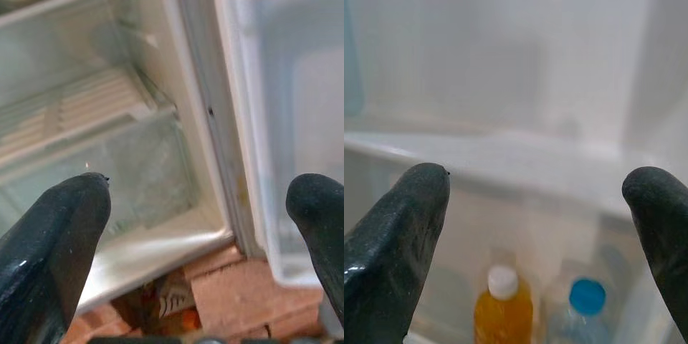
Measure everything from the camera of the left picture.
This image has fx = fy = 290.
1. Which one is more distant from the lens: the spot at pixel <281, 44> or the crisper drawer at <97, 165>? Format: JSON
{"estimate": "crisper drawer at <97, 165>"}
2. What is the depth separation between the spot at pixel <298, 57> and the spot at pixel <224, 132>, the farther of the two? (in cm) Format: JSON
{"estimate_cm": 11.9}
3. How far back from the spot at pixel <337, 12> is the spot at pixel <153, 204> along the optical axis? (in cm) Format: JSON
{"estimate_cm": 34.6}
4. Where along the depth axis is the spot at pixel <177, 94>, counting from the camera? (in cm) Format: JSON
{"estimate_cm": 39.2}
5. Distance of the spot at pixel <291, 255> from camera < 21 cm? Format: JSON
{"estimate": false}
